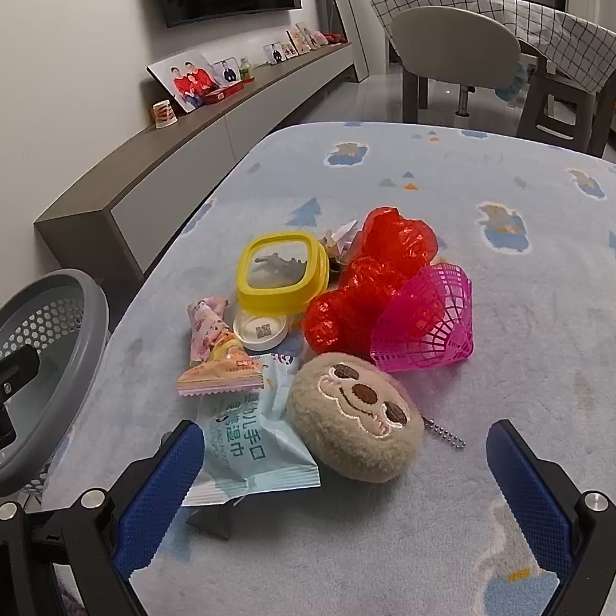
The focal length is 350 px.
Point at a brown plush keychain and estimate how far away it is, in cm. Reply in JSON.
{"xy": [348, 410], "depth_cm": 15.9}
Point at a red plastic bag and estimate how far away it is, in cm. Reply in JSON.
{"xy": [393, 248], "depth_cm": 21.6}
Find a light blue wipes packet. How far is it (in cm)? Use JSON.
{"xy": [252, 454], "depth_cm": 15.6}
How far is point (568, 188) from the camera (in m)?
0.377
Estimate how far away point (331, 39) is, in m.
1.933
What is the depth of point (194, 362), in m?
0.197
